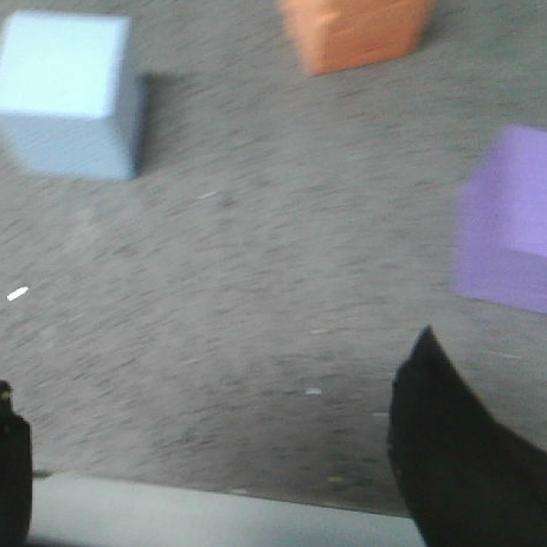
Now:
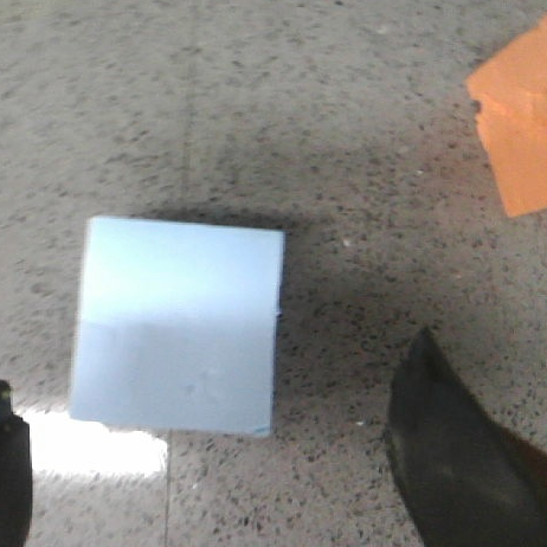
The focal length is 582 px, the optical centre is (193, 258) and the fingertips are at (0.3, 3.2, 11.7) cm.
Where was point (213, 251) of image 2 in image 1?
[80, 31]
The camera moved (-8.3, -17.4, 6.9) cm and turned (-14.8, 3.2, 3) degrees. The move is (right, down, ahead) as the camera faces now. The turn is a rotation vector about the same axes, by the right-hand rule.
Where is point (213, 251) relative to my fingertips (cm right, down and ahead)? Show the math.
Match in image 1: (80, 31)
Lens distortion: small
Without the rotation = (80, 31) rotated by (14.8, -3.2, -3) degrees = (7, -163)
Shift in y = -163 - 251 = -414 px
Pixels from centre = -163 - 258 = -421 px
Depth = (focal length · move down - pixels from centre · move ahead) / shift = (582 · (-17.4) - (-421) · 6.9) / (-414) = (-10126.8 - (-2904.9)) / (-414) = -7221.9 / (-414) = 17.4 cm
Right of the camera = (x - centre x) · depth / focal length = (213 - 193) · 17.4 / 582 = 0.6 cm
Down from the camera = (y - centre y) · depth / focal length = (251 - 258) · 17.4 / 582 = -0.2 cm
Offset = (right, down, depth) - fingertips = (0.6, -0.2, 17.4) - (0.3, 3.2, 11.7) = (0.3, -3.4, 5.7) cm
Would closing now pinch that exact spot? no
